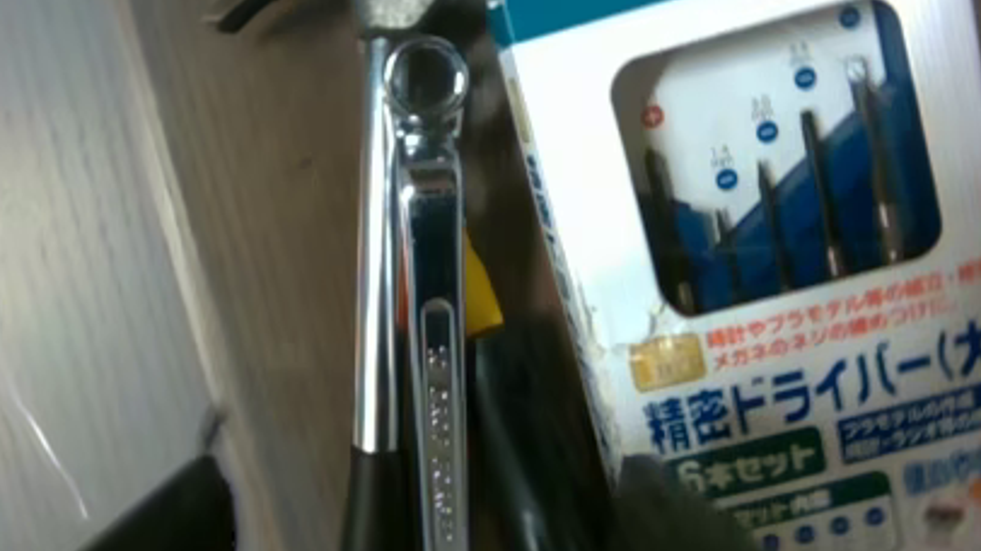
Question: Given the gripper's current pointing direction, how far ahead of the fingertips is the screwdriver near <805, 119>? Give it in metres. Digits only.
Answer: 0.061

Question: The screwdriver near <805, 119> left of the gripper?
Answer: No.

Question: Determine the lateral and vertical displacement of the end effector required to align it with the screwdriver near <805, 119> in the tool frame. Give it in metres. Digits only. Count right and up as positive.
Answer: 0.067, 0.033

